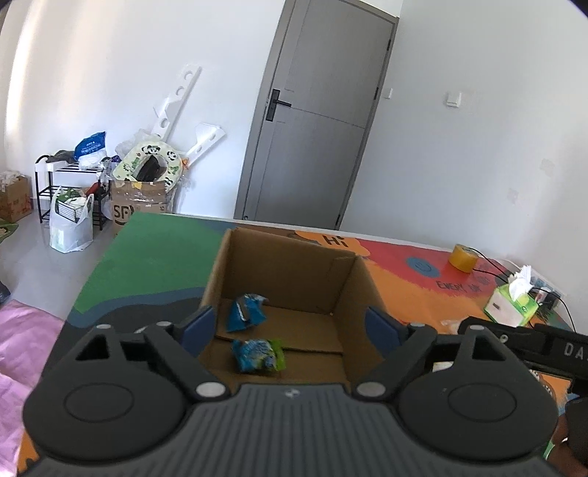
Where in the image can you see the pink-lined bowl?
No pink-lined bowl in view, so I can't say.

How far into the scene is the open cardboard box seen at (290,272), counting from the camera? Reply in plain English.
Approximately 323 mm.

